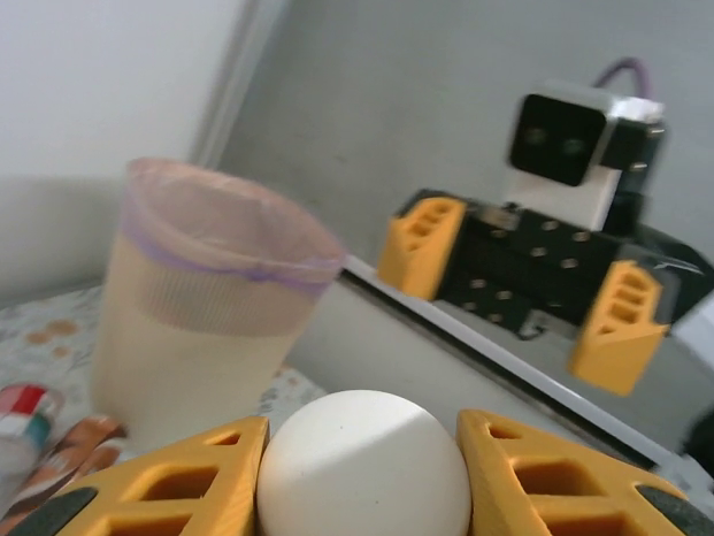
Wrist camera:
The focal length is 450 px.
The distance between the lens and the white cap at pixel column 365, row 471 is 3.1 in.
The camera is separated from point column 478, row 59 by 29.4 in.
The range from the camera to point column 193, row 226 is 25.4 in.
